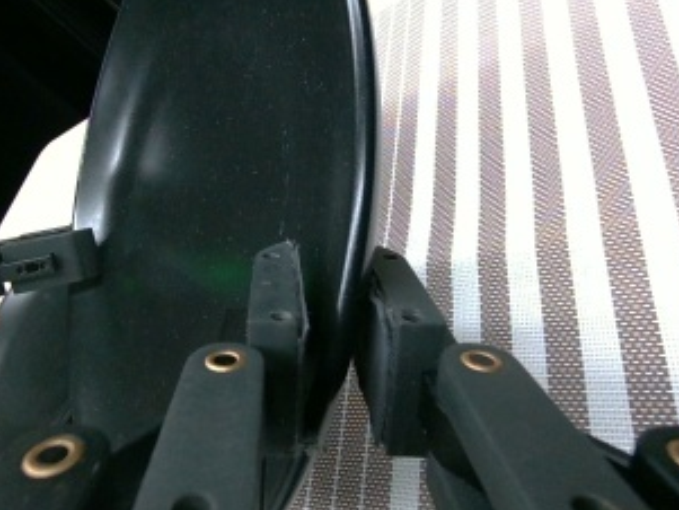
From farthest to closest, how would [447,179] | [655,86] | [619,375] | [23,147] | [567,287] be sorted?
[23,147]
[447,179]
[655,86]
[567,287]
[619,375]

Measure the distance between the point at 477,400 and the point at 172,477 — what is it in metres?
0.037

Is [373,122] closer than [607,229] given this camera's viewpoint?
Yes

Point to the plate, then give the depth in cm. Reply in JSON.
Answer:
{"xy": [224, 150], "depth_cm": 17.6}

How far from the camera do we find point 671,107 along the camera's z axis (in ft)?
0.667

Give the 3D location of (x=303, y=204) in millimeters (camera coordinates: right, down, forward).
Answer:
(-9, -13, 122)

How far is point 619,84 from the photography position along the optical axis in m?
0.221

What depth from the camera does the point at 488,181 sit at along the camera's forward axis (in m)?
0.233

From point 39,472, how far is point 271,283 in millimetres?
45

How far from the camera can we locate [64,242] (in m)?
0.212

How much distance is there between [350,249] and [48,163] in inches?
29.71

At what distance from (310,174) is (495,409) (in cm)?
7.3

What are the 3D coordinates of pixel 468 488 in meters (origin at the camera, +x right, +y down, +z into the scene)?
(0.017, 0.031, 0.068)

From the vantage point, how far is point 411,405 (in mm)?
78

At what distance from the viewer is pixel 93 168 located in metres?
0.238

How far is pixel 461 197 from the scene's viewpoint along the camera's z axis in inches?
9.34

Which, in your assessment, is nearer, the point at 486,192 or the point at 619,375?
the point at 619,375

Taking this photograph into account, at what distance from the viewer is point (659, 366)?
16.3 centimetres
